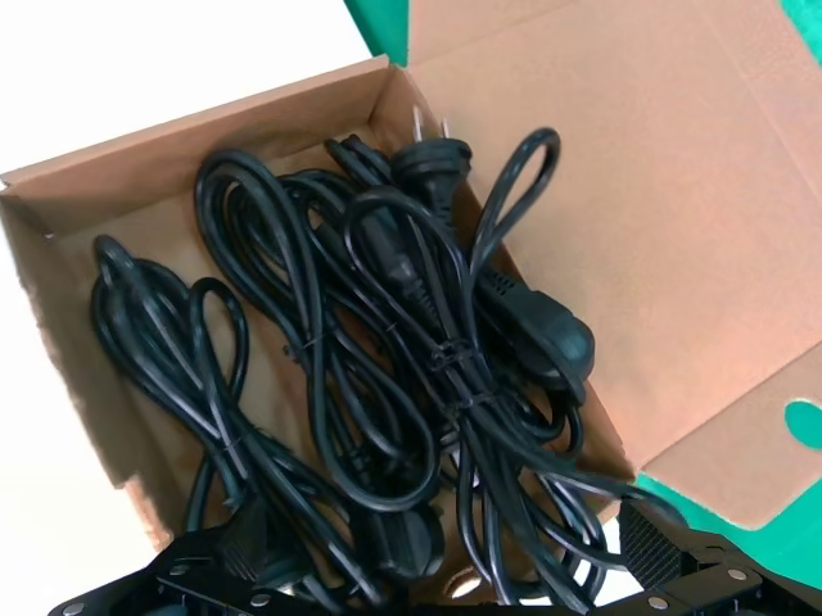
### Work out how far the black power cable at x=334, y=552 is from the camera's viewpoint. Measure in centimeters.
19.2

